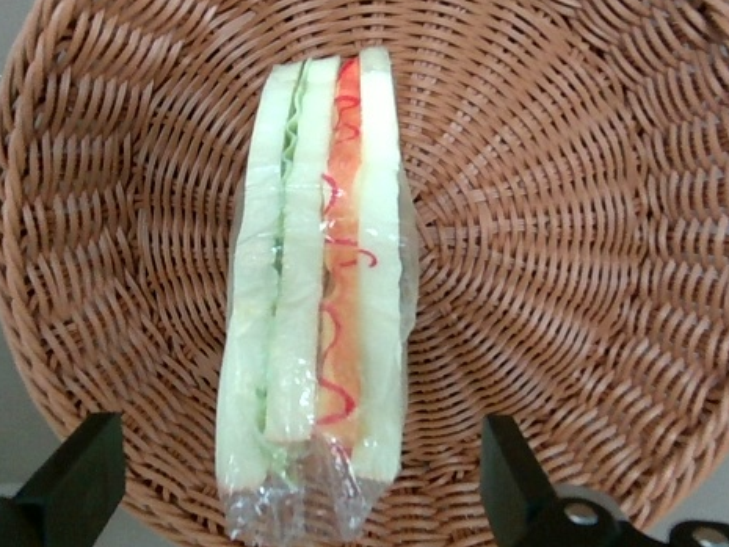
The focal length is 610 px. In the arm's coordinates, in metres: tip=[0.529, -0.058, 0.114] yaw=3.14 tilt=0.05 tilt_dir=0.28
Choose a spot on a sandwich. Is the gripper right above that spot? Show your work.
Sandwich: at (314, 300)
Going straight down, the gripper lands at: (307, 423)
Error right in the picture ≈ 0.001 m
Error up in the picture ≈ 0.030 m
Picture right, in the arm's axes = (cos(yaw), sin(yaw)) = (cos(3.14), sin(3.14)) = (-1.000, 0.002)
Picture up, in the arm's axes = (-sin(yaw), cos(yaw)) = (-0.002, -1.000)
Move = error right × picture right + error up × picture up = 0.001 × (-1.000, 0.002) + 0.030 × (-0.002, -1.000) = (-0.001, -0.030) m
Target = tip + move = (0.529, -0.058) + (-0.001, -0.030) = (0.528, -0.088) m
Length of the move = √((-0.001)² + (-0.030)²) = 0.030 m
Lined up (within 0.02 m)? 0.030 ≥ 0.02, so no
